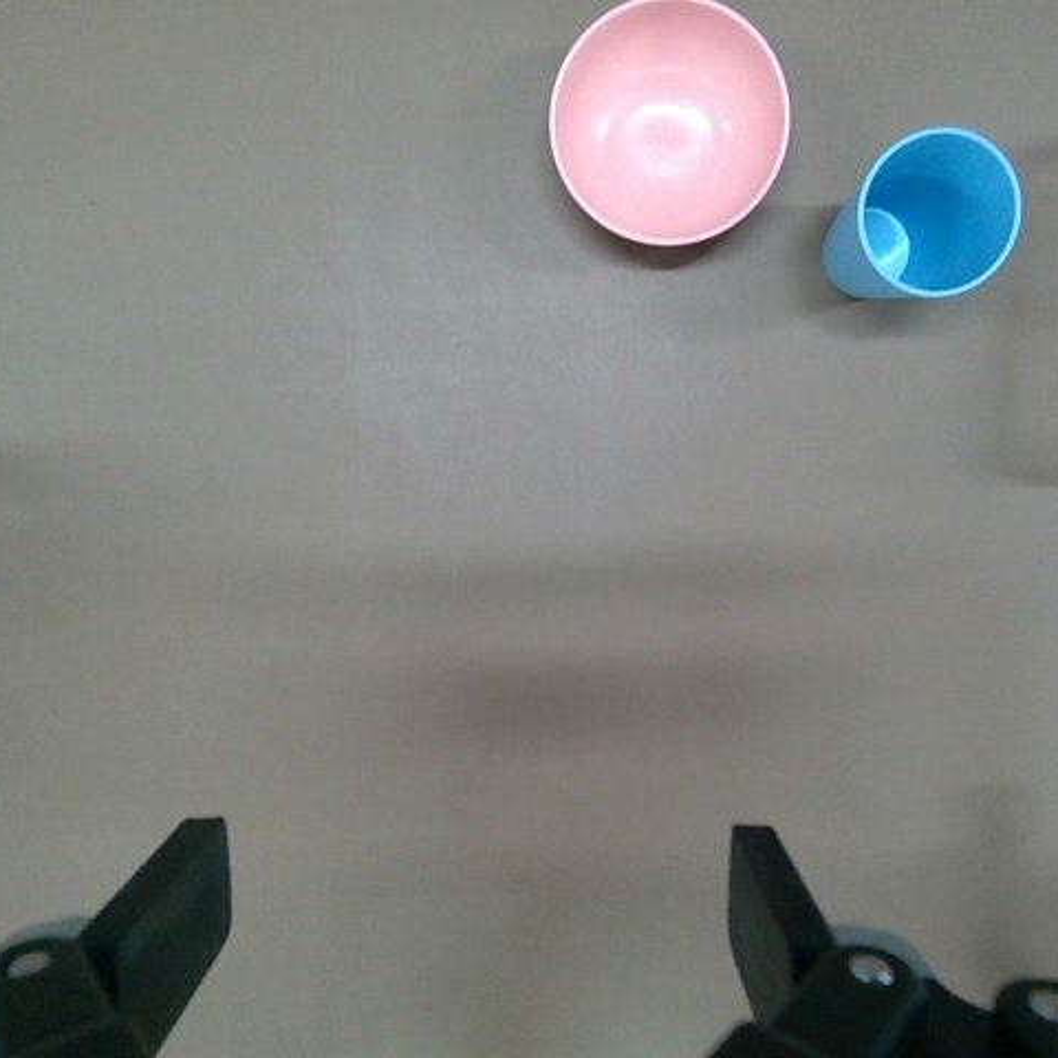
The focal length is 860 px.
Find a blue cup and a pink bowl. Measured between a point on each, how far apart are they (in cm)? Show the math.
Blue cup: pixel (931, 221), depth ≈ 50.1 cm
Pink bowl: pixel (666, 120), depth ≈ 51.3 cm
Difference across the image ≈ 16.8 cm
Depth difference = 51.3 - 50.1 = 1.2 cm
Straight-line distance = sqrt(difference across the image^2 + depth difference^2) = sqrt(16.8^2 + 1.2^2) = 16.8 cm
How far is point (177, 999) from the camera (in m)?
0.129
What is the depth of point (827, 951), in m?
0.112
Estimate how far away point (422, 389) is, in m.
0.551
